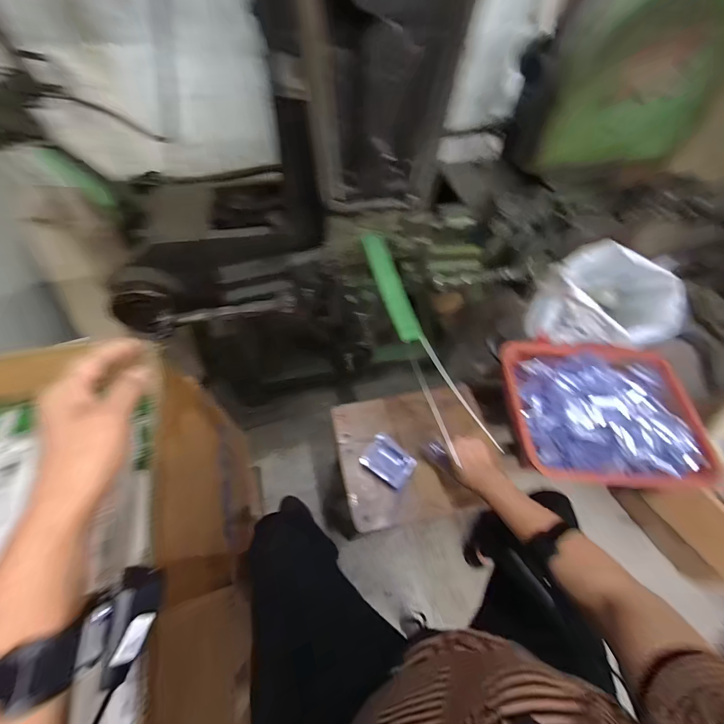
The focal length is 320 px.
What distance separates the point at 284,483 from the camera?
1.03 m

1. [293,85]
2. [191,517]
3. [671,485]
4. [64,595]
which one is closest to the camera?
[64,595]

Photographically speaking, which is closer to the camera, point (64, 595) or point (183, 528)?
point (64, 595)

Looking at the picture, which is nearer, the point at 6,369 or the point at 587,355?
the point at 6,369

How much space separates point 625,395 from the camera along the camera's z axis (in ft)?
2.90

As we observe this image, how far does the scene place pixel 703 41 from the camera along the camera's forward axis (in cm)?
50.3

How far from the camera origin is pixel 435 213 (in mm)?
673

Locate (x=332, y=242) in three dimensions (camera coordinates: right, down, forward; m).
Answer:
(-0.057, -0.230, 0.619)

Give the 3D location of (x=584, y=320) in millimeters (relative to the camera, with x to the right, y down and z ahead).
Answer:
(617, -114, 892)

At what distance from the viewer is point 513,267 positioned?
77.9 cm

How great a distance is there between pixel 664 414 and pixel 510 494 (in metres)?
0.69

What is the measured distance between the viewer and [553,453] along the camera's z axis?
33.07 inches

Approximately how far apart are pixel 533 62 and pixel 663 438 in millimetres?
953

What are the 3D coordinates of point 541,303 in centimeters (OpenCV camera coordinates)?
(53.4, -17.4, 95.6)

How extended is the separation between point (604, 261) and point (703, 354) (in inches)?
38.30

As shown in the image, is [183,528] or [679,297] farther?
[679,297]

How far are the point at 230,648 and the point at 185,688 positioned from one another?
0.549ft

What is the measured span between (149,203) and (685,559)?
181.0 centimetres

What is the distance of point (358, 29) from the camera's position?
36.2cm

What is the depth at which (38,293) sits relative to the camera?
0.86 metres

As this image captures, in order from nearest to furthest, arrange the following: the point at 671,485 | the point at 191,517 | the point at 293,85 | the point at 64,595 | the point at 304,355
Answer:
1. the point at 64,595
2. the point at 293,85
3. the point at 191,517
4. the point at 671,485
5. the point at 304,355

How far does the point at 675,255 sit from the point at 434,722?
7.776ft

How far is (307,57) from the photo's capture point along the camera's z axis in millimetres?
372
